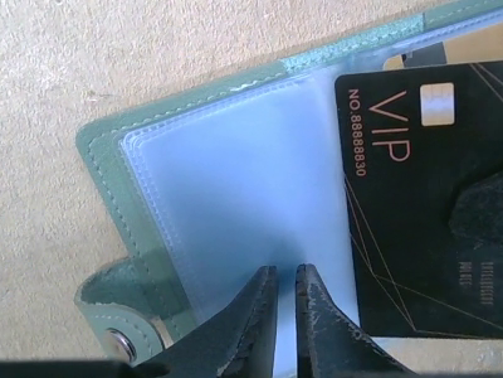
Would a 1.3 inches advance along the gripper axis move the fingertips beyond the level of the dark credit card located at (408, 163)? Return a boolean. True
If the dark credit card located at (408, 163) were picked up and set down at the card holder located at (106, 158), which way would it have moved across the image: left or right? Left
